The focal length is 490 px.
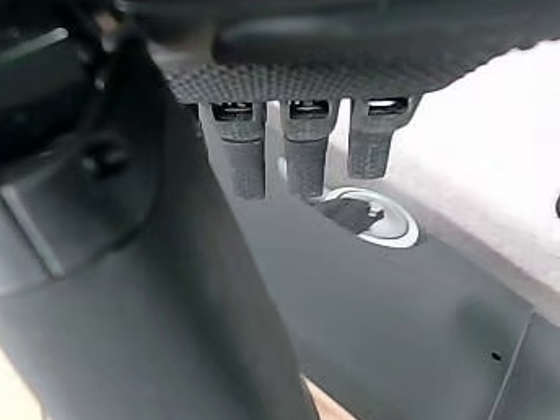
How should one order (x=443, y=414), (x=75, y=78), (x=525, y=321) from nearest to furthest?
(x=75, y=78) < (x=443, y=414) < (x=525, y=321)

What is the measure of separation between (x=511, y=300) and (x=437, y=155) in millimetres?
206

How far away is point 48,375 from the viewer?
0.203 ft

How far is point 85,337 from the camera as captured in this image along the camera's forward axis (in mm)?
59

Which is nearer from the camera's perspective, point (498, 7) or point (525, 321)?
point (498, 7)

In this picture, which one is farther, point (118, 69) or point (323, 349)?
point (323, 349)

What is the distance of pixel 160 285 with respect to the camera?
0.196 ft

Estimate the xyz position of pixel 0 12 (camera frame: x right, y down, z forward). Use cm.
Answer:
(-2.9, -2.0, 5.1)

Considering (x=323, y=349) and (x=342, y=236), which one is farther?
(x=342, y=236)

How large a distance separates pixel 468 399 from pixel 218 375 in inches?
17.94

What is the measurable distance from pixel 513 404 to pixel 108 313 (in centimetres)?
51.8

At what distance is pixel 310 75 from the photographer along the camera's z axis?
7.8 cm

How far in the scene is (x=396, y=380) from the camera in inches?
17.30

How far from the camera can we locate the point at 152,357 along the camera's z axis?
6.2 centimetres

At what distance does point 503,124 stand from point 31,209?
63.3 cm

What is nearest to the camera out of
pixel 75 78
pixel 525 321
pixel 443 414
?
pixel 75 78

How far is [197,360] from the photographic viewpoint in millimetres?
65

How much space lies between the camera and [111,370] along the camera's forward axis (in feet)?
0.201

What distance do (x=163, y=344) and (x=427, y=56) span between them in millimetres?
52

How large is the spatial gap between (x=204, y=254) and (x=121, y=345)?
0.052 ft

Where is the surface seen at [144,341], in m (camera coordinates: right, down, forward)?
(-0.018, 0.017, 0.061)

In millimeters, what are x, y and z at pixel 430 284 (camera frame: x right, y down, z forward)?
(179, 89, 599)

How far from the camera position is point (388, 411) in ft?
1.330
